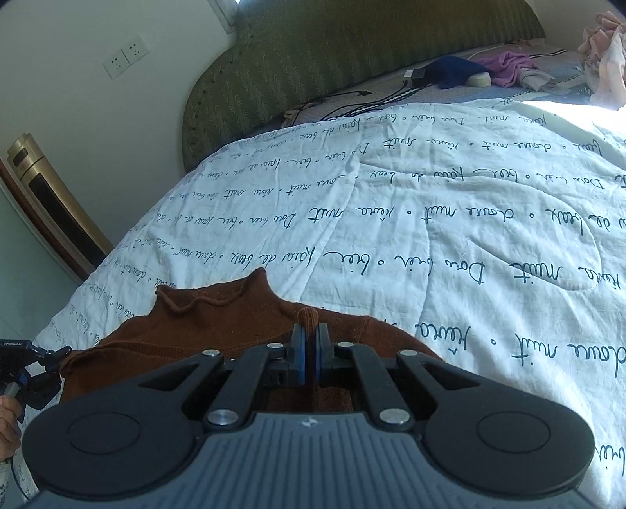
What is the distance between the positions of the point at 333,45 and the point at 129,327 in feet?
3.54

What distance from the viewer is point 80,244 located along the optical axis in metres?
0.81

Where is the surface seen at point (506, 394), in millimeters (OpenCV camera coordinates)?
(49, 33, 55)

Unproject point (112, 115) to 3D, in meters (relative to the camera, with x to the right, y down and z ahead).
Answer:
(-0.740, -0.549, 0.806)

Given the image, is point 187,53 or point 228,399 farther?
point 187,53

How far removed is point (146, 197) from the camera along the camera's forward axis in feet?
3.37

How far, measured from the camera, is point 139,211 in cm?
104.3

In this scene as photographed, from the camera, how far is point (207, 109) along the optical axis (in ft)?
2.90

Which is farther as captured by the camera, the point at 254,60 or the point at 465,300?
the point at 254,60

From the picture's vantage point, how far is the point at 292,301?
0.26 meters

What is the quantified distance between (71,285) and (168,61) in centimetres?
104.6

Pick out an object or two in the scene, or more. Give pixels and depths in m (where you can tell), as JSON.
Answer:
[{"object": "small brown knit sweater", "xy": [219, 321], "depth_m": 0.275}, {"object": "green padded headboard", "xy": [351, 51], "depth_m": 0.883}, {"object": "gold tower appliance", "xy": [47, 203]}, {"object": "white bedspread", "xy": [391, 242], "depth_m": 0.262}]

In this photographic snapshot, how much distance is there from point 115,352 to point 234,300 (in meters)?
0.15

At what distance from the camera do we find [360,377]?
76 millimetres

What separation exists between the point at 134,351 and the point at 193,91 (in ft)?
3.11

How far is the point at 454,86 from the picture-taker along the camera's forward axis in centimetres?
63.7

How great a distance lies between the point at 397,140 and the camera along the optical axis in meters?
0.36
